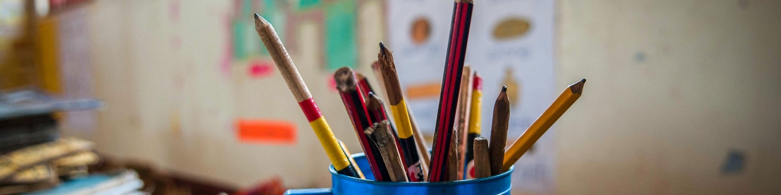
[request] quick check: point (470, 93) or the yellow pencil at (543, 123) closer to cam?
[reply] The yellow pencil at (543, 123)
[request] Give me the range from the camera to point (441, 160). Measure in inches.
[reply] Roughly 8.9 in
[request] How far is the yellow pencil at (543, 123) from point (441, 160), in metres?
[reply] Roughly 0.048 m
